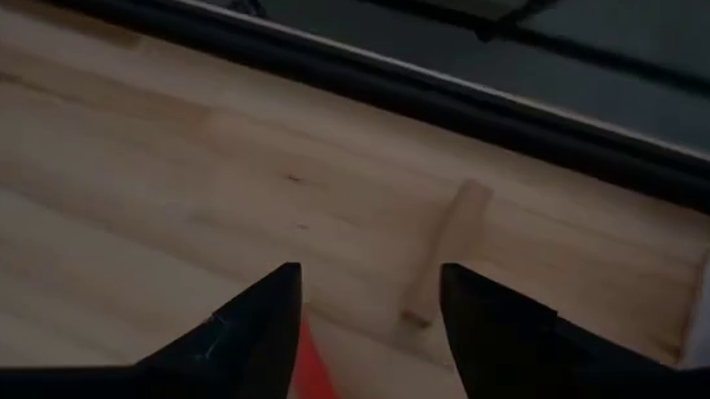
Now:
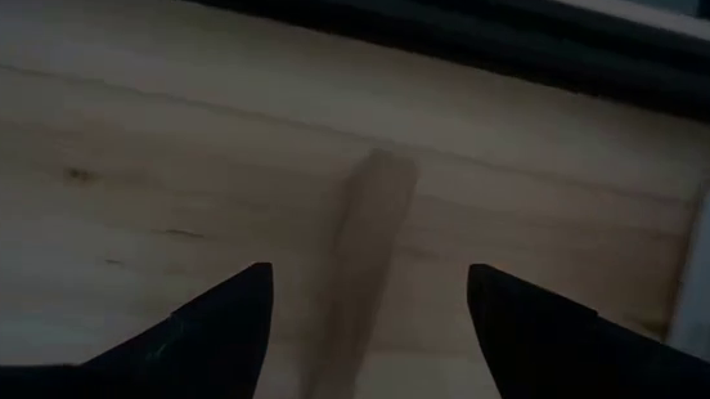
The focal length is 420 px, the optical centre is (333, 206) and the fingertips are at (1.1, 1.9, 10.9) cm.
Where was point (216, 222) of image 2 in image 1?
[364, 216]
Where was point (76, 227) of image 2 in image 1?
[286, 205]
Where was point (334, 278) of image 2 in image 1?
[427, 260]
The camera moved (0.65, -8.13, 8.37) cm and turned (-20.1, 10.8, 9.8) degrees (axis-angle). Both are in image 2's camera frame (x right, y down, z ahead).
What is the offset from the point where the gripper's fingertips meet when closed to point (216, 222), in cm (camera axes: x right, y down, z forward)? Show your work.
Match in image 1: (364, 216)
Lens distortion: small
Corrected for the turn = (364, 216) rotated by (20.1, -10.8, -9.8) degrees = (272, 65)
Disparity in y = 65 - 222 = -157 px
Pixels from centre = 65 - 206 = -141 px
Depth = (focal length * move down - pixels from centre * move ahead) / disparity = (420 * (-8.13) - (-141) * 8.37) / (-157) = (-3414.6 - (-1180.17)) / (-157) = -2234.43 / (-157) = 14.2 cm
Right of the camera = (x - centre x) * depth / focal length = (216 - 333) * 14.2 / 420 = -4.0 cm
Down from the camera = (y - centre y) * depth / focal length = (222 - 206) * 14.2 / 420 = 0.5 cm
Offset = (right, down, depth) - fingertips = (-4.0, 0.5, 14.2) - (1.1, 1.9, 10.9) = (-5.1, -1.4, 3.3) cm
Between the fingers? no
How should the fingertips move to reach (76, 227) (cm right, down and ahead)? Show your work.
Match in image 1: (286, 205)
Lens distortion: small
Corrected for the turn = (286, 205) rotated by (20.1, -10.8, -9.8) degrees = (184, 65)
Disparity in y = 65 - 227 = -162 px
Pixels from centre = 65 - 206 = -141 px
Depth = (focal length * move down - pixels from centre * move ahead) / disparity = (420 * (-8.13) - (-141) * 8.37) / (-162) = (-3414.6 - (-1180.17)) / (-162) = -2234.43 / (-162) = 13.8 cm
Right of the camera = (x - centre x) * depth / focal length = (76 - 333) * 13.8 / 420 = -8.4 cm
Down from the camera = (y - centre y) * depth / focal length = (227 - 206) * 13.8 / 420 = 0.7 cm
Offset = (right, down, depth) - fingertips = (-8.4, 0.7, 13.8) - (1.1, 1.9, 10.9) = (-9.5, -1.2, 2.9) cm
Between the fingers? no
